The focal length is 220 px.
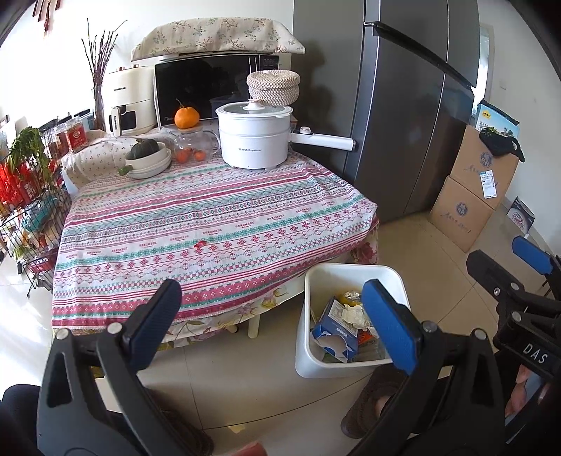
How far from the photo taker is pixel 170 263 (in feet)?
1.18

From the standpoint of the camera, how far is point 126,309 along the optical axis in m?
0.27

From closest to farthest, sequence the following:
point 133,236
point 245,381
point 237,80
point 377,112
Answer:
1. point 133,236
2. point 245,381
3. point 377,112
4. point 237,80

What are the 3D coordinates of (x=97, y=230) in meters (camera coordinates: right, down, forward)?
(-0.428, 0.022, 0.404)

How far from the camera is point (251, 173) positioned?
624 mm

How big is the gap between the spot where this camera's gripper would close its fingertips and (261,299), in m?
0.27

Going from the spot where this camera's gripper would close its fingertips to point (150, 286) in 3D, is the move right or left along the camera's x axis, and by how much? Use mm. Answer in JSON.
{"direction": "left", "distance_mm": 206}

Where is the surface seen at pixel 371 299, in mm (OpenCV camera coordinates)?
(52, 41, 99)

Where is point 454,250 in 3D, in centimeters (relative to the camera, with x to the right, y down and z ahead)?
(95.3, 15.1, 81.2)

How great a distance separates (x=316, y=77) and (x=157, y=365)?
45.36 inches

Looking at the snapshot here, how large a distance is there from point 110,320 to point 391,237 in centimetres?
102.2

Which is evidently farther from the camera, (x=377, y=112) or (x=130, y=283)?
(x=377, y=112)

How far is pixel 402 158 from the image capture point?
68.7cm

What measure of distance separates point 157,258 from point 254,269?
0.19 meters

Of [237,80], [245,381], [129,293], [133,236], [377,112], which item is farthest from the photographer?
[237,80]

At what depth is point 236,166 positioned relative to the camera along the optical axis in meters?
0.63

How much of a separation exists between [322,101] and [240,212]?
1.921ft

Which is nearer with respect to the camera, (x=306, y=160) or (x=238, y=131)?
(x=238, y=131)

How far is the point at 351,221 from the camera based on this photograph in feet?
1.49

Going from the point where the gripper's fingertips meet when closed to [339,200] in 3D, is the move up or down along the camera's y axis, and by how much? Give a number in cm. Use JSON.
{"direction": "up", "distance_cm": 9.0}

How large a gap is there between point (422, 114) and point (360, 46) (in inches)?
13.59

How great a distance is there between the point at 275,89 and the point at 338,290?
573 mm

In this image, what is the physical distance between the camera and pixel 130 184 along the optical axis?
1.869 feet

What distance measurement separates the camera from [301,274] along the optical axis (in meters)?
0.42

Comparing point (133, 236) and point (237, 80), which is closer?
point (133, 236)

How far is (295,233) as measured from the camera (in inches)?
17.23

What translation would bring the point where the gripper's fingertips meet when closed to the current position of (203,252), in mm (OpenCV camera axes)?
(-127, 22, 257)
